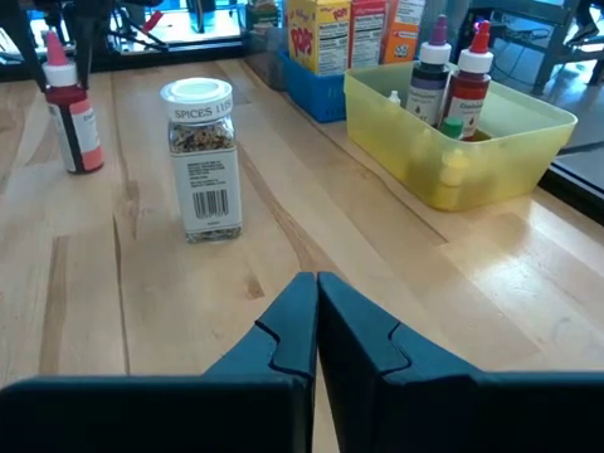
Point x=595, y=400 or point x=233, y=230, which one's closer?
point x=595, y=400
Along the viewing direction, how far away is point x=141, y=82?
57.9 cm
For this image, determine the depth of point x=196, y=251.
29.3 cm
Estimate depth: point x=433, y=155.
32.0 cm
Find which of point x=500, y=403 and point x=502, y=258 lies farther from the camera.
point x=502, y=258
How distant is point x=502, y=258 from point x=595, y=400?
28.7 cm
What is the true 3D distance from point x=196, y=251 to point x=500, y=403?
27.4 cm
